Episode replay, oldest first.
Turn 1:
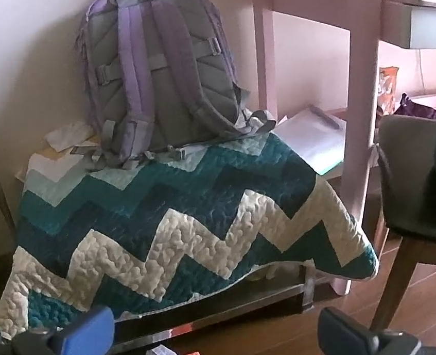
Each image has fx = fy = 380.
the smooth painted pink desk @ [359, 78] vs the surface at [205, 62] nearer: smooth painted pink desk @ [359, 78]
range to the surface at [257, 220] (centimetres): 68.4
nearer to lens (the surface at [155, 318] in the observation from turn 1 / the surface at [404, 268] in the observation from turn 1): surface at [404, 268] in the observation from turn 1
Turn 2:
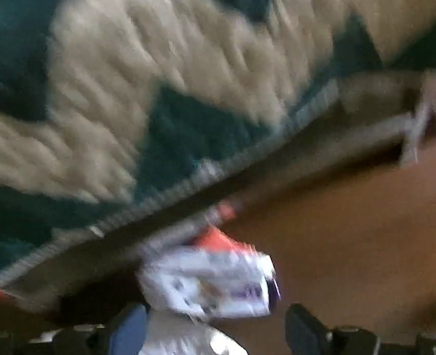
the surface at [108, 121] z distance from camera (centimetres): 24.0
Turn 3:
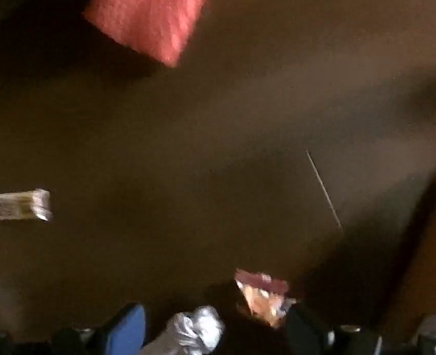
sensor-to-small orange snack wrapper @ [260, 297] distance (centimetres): 29.3
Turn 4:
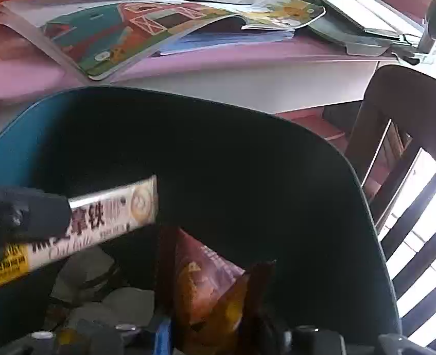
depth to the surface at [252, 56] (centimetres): 40.0
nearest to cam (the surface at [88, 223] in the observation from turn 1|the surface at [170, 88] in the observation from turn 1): surface at [88, 223] in the observation from turn 1
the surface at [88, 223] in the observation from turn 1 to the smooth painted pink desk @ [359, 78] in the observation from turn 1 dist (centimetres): 56.3
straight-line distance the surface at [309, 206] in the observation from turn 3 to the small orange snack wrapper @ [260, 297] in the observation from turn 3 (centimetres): 8.5
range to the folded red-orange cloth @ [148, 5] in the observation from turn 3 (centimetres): 30.3
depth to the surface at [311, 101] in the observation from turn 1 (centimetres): 119.6
